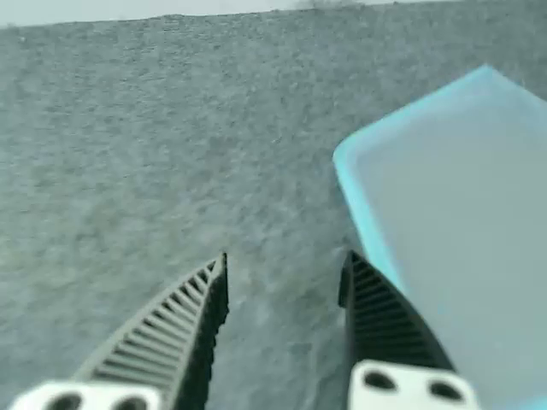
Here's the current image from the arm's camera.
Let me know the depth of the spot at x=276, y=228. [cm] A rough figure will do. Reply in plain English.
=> From the lens, the spot at x=276, y=228 is about 27 centimetres away.
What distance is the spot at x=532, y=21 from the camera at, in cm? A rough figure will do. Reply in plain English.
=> The spot at x=532, y=21 is at a depth of 38 centimetres.
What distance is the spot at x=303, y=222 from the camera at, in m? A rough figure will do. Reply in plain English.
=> In camera coordinates, the spot at x=303, y=222 has a depth of 0.27 metres.
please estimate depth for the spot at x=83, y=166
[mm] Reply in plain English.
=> Measured from the camera, the spot at x=83, y=166 is 304 millimetres away.
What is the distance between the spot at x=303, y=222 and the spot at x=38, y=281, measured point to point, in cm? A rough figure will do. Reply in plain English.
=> The direct distance between the spot at x=303, y=222 and the spot at x=38, y=281 works out to 18 centimetres.
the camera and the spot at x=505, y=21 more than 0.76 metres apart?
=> nope
